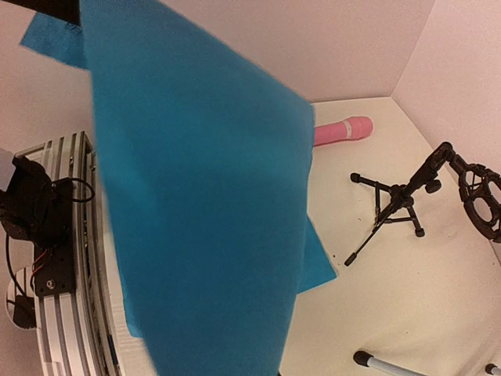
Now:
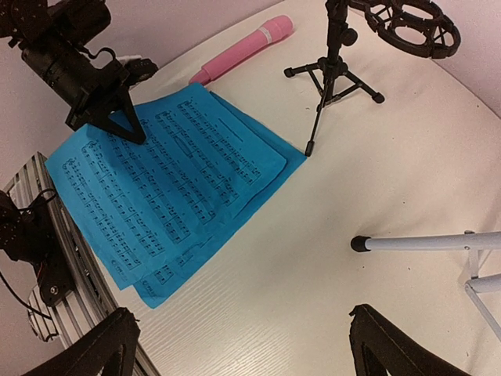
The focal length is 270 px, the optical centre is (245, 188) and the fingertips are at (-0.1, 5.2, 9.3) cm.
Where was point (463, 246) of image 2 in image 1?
out of view
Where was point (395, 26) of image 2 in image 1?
[476, 196]
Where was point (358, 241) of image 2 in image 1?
[362, 356]
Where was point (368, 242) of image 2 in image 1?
[370, 360]
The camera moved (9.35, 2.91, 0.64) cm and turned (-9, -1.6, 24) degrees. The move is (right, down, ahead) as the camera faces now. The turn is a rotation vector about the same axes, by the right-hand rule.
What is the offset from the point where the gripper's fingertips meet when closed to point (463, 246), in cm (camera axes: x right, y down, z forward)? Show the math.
In image 1: out of view, so can't triangulate
Depth by eye ≈ 16.4 cm
Right of the camera ≈ 17.6 cm
Down from the camera ≈ 4.7 cm
From the fingertips = (right, down, depth) - fingertips = (17.6, 4.7, 16.4) - (-0.1, 5.2, 9.3) = (17.7, -0.5, 7.1) cm
Would closing now pinch that exact spot? no
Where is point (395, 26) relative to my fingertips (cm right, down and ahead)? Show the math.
In image 1: (476, 196)
Lens distortion: too large to triangulate
Depth by eye ≈ 19.5 cm
Right of the camera ≈ 14.2 cm
Down from the camera ≈ -15.3 cm
From the fingertips = (right, down, depth) - fingertips = (14.2, -15.3, 19.5) - (-0.1, 5.2, 9.3) = (14.3, -20.5, 10.2) cm
Would closing now pinch that exact spot? no
